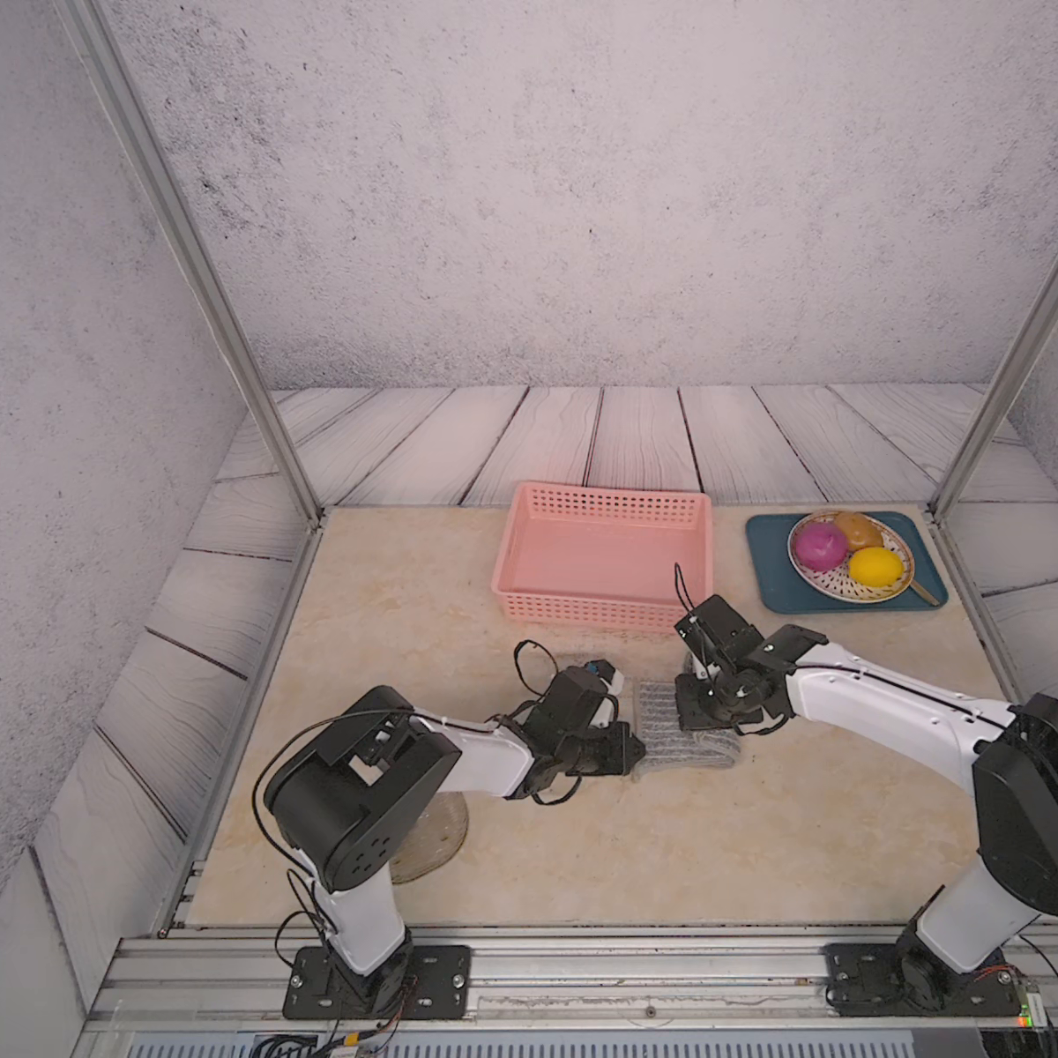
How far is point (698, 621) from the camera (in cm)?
71.1
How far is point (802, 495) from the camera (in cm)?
126.2
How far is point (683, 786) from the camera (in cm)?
89.8
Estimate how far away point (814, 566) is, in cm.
110.5
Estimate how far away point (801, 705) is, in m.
0.610
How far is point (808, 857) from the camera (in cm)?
83.8
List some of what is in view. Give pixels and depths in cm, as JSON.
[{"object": "orange brown fruit", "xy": [857, 530], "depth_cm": 111.8}, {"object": "aluminium front rail", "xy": [715, 983], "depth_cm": 75.7}, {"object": "teal tray", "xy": [767, 536], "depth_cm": 117.7}, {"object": "purple round fruit", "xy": [817, 544], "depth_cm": 108.9}]
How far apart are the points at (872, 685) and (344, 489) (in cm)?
101.1
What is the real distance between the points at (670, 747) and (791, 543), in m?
0.426
